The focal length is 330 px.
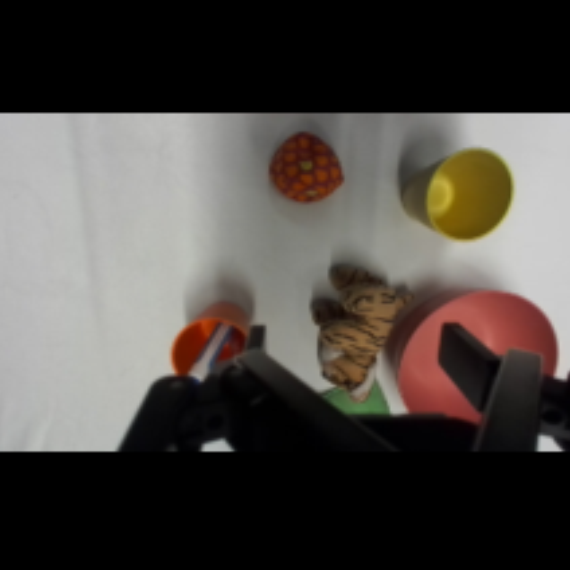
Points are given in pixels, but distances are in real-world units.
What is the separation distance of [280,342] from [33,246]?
0.947 ft

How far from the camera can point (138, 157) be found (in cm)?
33.4

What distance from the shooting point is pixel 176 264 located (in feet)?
1.189

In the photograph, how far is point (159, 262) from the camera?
36.1 centimetres

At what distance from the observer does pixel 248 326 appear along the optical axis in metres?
0.339

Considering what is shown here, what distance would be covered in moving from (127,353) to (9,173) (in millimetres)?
221

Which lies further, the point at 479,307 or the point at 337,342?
the point at 479,307

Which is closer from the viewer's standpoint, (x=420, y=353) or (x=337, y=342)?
(x=337, y=342)

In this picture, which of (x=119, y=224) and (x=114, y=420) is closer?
(x=119, y=224)

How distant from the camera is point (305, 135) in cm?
30.6

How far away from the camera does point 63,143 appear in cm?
32.7

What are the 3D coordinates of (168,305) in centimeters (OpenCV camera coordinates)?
(-13.4, 2.3, 37.3)

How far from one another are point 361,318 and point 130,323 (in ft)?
0.854

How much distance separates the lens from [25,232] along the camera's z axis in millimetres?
346

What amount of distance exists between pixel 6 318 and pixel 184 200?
242 millimetres

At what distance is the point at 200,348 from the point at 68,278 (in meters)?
0.164

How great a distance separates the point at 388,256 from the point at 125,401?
362 mm

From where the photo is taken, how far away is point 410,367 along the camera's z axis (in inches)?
15.57

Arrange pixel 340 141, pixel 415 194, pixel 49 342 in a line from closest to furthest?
pixel 415 194 → pixel 340 141 → pixel 49 342

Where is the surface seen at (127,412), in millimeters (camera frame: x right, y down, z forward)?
(-194, 158, 404)

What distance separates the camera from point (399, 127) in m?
0.341

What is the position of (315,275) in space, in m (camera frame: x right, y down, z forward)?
(0.036, -0.011, 0.374)

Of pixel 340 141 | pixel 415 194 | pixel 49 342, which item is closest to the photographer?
pixel 415 194
